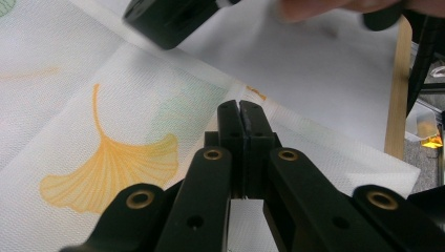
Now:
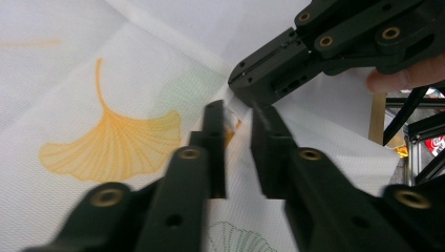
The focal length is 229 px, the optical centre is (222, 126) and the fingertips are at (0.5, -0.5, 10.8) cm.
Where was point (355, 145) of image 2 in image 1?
[369, 159]
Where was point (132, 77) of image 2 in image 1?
[129, 101]
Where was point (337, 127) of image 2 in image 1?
[347, 139]
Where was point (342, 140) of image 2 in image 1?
[355, 154]
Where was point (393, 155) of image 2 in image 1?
[411, 170]
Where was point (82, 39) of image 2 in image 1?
[79, 65]
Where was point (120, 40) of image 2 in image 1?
[116, 62]
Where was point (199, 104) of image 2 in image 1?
[197, 125]
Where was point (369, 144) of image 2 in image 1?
[386, 158]
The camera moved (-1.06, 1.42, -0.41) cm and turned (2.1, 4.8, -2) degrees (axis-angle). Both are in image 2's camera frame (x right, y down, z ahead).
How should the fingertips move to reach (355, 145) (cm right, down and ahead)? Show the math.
In image 1: (369, 159)
Lens distortion: small
Corrected for the turn = (369, 159) rotated by (-2.1, -4.8, 2) degrees = (343, 170)
Parallax in y = 170 − 145 = 25 px
Pixels from centre = 170 − 126 = 44 px
Depth = (focal length × move down − pixels from centre × move ahead) / parallax = (229 × 1.42 − 44 × (-0.41)) / 25 = (325.18 − (-18.04)) / 25 = 343.22 / 25 = 13.7 cm
Right of the camera = (x − centre x) × depth / focal length = (355 − 222) × 13.7 / 229 = 8.0 cm
Down from the camera = (y − centre y) × depth / focal length = (145 − 126) × 13.7 / 229 = 1.1 cm
Offset = (right, down, depth) − fingertips = (8.0, 1.1, 13.7) − (0.5, -0.5, 10.8) = (7.5, 1.6, 2.9) cm
Between the fingers? no
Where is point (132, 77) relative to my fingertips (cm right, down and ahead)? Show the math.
In image 1: (129, 101)
Lens distortion: small
Corrected for the turn = (129, 101) rotated by (-2.1, -4.8, 2) degrees = (107, 105)
Parallax in y = 105 − 77 = 28 px
Pixels from centre = 105 − 126 = -21 px
Depth = (focal length × move down − pixels from centre × move ahead) / parallax = (229 × 1.42 − (-21) × (-0.41)) / 28 = (325.18 − 8.61) / 28 = 316.57 / 28 = 11.3 cm
Right of the camera = (x − centre x) × depth / focal length = (132 − 222) × 11.3 / 229 = -4.4 cm
Down from the camera = (y − centre y) × depth / focal length = (77 − 126) × 11.3 / 229 = -2.4 cm
Offset = (right, down, depth) − fingertips = (-4.4, -2.4, 11.3) − (0.5, -0.5, 10.8) = (-4.9, -1.9, 0.5) cm
Between the fingers? maybe
